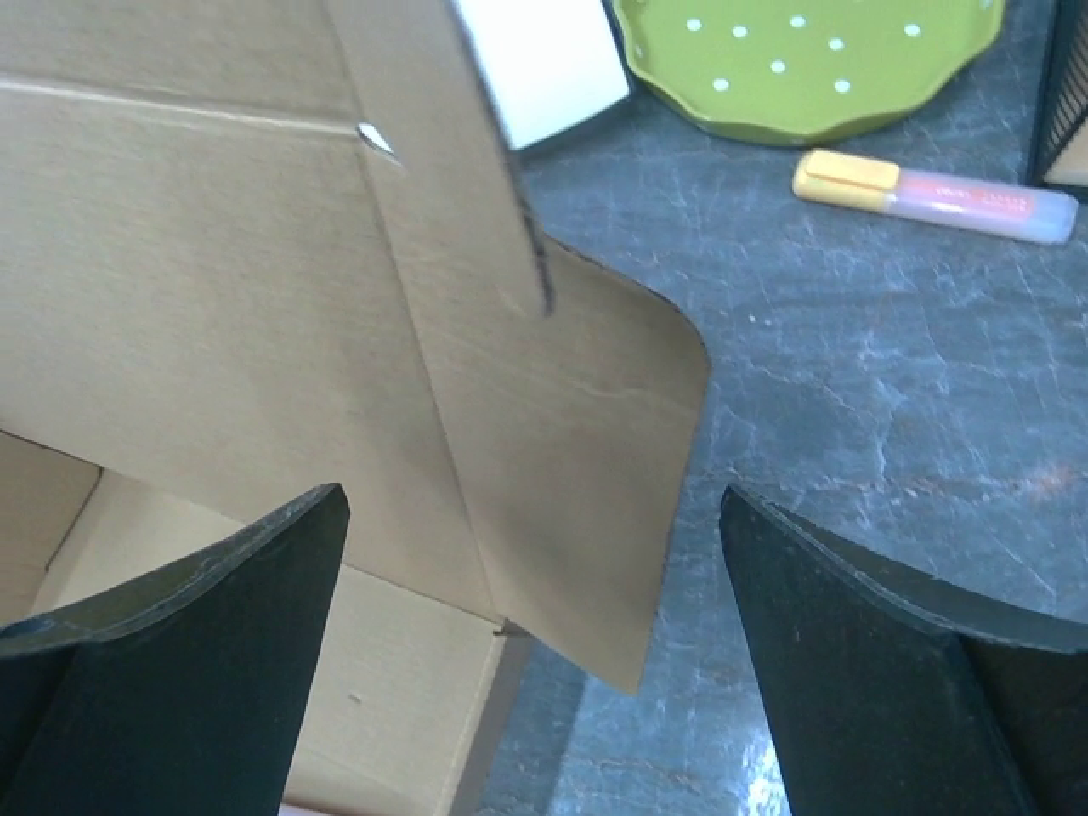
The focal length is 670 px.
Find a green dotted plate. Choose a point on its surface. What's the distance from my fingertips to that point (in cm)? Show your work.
Where the fingertips would meet: at (532, 502), depth ≈ 14.9 cm
Green dotted plate: at (769, 72), depth ≈ 34.7 cm
Ahead = object depth - fingertip depth = 34.7 - 14.9 = 19.8 cm
Right of the fingertips ≈ 12.2 cm
Down from the fingertips ≈ -19.8 cm
Total distance = √(ahead² + right² + down²) = √(19.8² + 12.2² + (-19.8)²) = 30.5 cm
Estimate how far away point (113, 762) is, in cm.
6.9
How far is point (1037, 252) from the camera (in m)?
0.293
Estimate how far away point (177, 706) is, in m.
0.081
